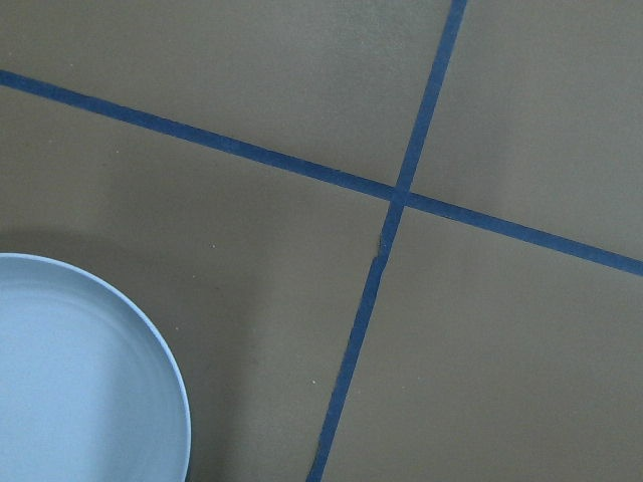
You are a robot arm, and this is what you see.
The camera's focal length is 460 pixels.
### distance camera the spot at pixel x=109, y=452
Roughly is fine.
Approx. 31 centimeters.

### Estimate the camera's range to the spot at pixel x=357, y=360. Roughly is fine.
Approx. 32 centimeters.

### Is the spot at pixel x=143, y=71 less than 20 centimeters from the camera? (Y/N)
N.

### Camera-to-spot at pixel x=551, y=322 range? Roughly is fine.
Approx. 33 centimeters.

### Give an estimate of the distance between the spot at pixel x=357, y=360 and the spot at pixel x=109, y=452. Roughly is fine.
Approx. 18 centimeters.

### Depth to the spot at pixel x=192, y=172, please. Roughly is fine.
Approx. 32 centimeters.

